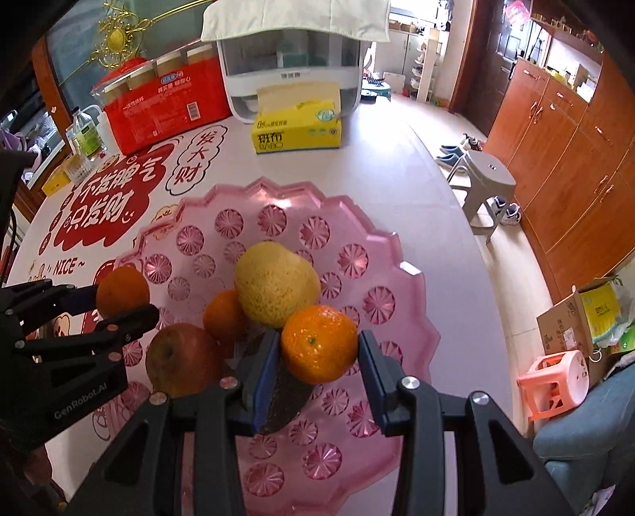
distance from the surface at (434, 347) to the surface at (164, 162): 50.1 cm
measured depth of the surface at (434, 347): 13.8 cm
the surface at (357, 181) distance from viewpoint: 31.1 cm
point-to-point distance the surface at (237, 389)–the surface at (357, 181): 30.0 cm
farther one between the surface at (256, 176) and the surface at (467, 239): the surface at (256, 176)
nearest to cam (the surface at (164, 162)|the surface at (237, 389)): the surface at (237, 389)
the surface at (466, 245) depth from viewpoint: 26.1 cm
